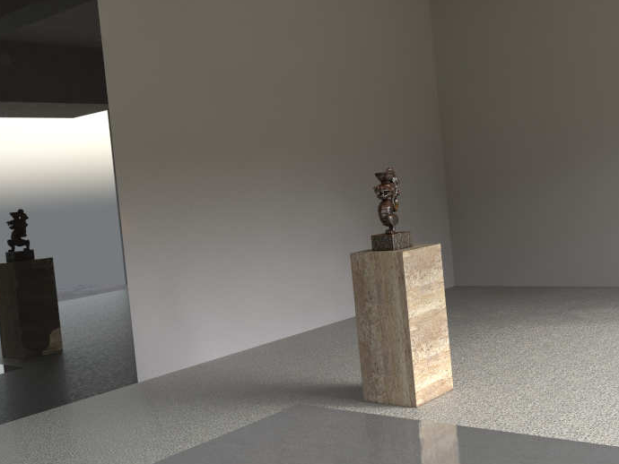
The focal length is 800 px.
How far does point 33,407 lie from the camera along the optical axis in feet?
13.3

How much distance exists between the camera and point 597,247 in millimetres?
6495

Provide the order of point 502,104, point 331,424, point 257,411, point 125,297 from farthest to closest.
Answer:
point 502,104, point 125,297, point 257,411, point 331,424

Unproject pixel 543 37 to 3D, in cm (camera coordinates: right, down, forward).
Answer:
(193, -161, 660)

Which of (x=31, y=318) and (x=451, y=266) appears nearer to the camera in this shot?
(x=31, y=318)

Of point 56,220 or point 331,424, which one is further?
point 56,220

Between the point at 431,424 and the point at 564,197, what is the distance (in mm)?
3863

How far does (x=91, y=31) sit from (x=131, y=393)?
6.61 ft

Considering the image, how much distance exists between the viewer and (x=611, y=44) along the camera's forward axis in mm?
6257

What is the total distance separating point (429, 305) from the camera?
3.64 m

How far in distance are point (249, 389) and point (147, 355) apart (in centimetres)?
79

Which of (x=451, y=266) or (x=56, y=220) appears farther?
(x=451, y=266)

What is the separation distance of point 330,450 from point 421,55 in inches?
188

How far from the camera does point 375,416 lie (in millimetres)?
3467

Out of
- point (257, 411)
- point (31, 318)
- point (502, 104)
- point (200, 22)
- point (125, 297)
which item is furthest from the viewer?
point (502, 104)

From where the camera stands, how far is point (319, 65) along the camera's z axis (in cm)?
596

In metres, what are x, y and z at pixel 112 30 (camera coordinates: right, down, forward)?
(-1.12, -1.15, 4.51)

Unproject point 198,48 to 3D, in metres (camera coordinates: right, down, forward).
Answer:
(-0.70, -1.16, 5.02)

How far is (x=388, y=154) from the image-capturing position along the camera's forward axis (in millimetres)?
6624

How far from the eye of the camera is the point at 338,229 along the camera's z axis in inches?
239

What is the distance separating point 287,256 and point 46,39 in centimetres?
222

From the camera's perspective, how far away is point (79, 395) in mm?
4254

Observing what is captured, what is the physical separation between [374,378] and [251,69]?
101 inches
